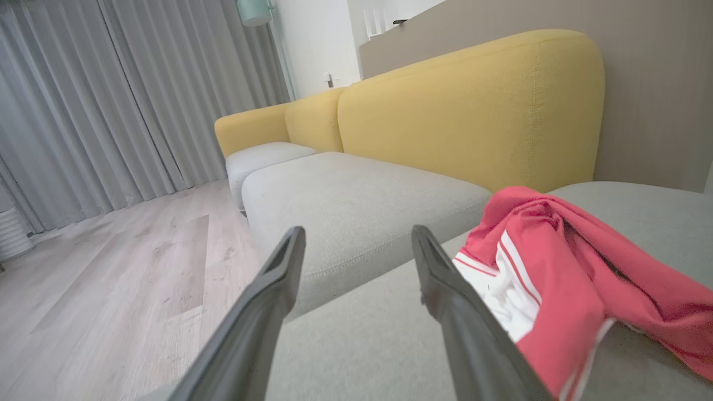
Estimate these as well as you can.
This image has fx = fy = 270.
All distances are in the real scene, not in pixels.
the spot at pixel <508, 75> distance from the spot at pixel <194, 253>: 1.54 m
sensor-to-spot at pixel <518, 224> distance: 0.25 m
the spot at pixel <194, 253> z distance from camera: 1.41 m
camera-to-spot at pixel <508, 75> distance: 0.60 m
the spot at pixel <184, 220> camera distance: 1.96 m
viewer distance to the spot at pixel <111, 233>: 2.01 m
